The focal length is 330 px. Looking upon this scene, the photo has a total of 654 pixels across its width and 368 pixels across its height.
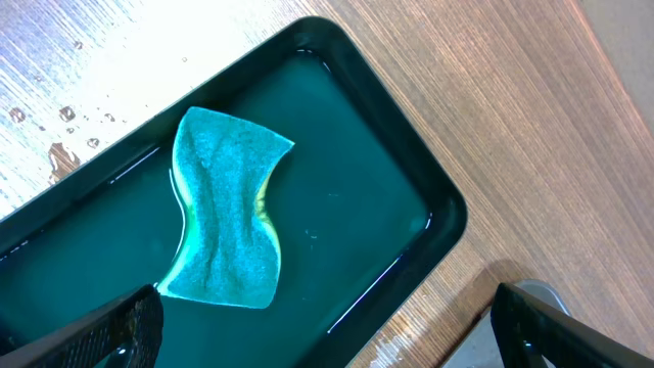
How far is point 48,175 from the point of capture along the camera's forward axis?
0.196 m

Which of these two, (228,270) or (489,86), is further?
(489,86)

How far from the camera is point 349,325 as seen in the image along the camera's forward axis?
0.234 meters

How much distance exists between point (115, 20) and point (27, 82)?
0.209 feet

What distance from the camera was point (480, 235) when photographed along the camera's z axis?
296 mm

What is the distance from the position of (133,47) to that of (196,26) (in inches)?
1.72

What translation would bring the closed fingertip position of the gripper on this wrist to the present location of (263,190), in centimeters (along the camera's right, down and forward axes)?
(-3.9, -3.0, 10.9)

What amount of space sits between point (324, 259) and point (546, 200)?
0.772 ft

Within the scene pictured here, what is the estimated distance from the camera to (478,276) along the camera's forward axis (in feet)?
0.960

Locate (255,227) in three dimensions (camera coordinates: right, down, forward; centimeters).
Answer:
(-4.3, 2.5, 19.9)

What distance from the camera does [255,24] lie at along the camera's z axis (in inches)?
9.52

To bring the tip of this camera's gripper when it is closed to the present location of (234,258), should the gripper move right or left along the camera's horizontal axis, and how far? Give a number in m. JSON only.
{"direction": "left", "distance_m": 0.054}

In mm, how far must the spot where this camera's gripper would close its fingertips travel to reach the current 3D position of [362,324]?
146

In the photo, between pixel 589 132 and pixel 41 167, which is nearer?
pixel 41 167

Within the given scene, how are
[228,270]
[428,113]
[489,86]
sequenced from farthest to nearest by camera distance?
[489,86]
[428,113]
[228,270]

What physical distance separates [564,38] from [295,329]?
392mm

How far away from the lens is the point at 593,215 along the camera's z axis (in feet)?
1.130

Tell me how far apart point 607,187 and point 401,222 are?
0.260 m

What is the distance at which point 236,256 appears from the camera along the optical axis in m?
0.195

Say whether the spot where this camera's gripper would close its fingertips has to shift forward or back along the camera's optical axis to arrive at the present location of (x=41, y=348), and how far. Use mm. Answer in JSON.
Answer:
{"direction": "back", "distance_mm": 34}

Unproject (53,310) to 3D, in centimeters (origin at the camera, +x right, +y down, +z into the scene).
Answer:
(-16.0, 7.3, 19.2)

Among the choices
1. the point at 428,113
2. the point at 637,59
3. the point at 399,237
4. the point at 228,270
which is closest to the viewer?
the point at 228,270

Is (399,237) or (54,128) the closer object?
(54,128)

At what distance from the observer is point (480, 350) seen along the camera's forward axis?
285 millimetres

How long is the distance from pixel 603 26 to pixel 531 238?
0.240 meters

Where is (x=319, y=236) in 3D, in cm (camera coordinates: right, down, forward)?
(-0.6, 3.8, 24.6)

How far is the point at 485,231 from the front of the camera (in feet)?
0.979
